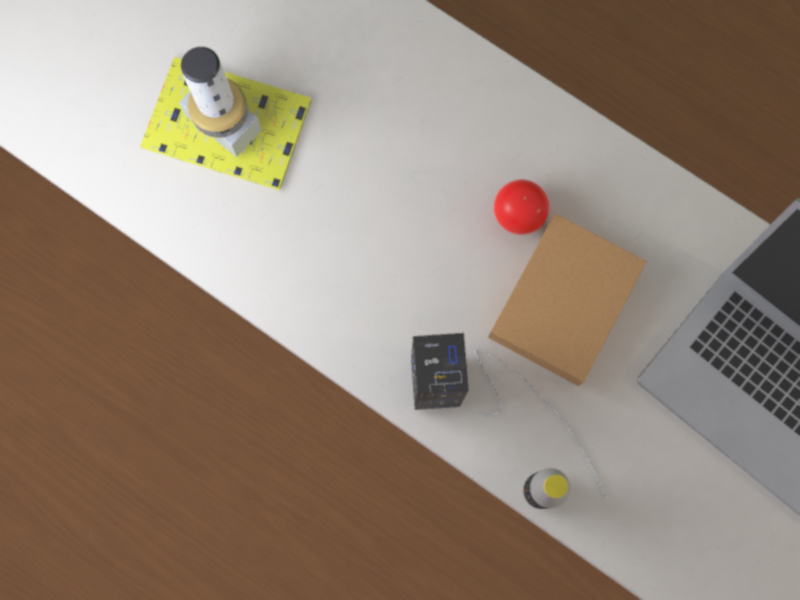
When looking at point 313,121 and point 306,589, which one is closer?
point 313,121

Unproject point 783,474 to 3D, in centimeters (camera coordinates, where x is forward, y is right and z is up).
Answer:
(159.3, 55.0, -25.0)

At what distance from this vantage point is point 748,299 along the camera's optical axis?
5.397 feet

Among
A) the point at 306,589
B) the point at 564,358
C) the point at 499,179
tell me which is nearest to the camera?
the point at 564,358

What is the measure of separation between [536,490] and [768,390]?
1.315 ft

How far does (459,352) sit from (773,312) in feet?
1.703

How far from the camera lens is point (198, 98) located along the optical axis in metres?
1.539

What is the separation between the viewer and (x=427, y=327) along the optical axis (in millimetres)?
1647

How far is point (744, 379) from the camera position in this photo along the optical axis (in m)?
1.620

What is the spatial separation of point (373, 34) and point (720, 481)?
2.813 ft

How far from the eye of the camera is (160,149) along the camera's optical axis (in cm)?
169.1

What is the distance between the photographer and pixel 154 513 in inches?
91.70

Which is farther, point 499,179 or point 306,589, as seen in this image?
point 306,589

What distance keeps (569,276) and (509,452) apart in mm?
270

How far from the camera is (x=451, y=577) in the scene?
2304 millimetres

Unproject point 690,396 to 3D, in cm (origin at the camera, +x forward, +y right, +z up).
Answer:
(161.5, 42.3, -14.0)

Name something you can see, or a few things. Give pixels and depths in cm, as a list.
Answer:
- can (207, 81): 148.0 cm

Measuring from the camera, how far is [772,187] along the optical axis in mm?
2479
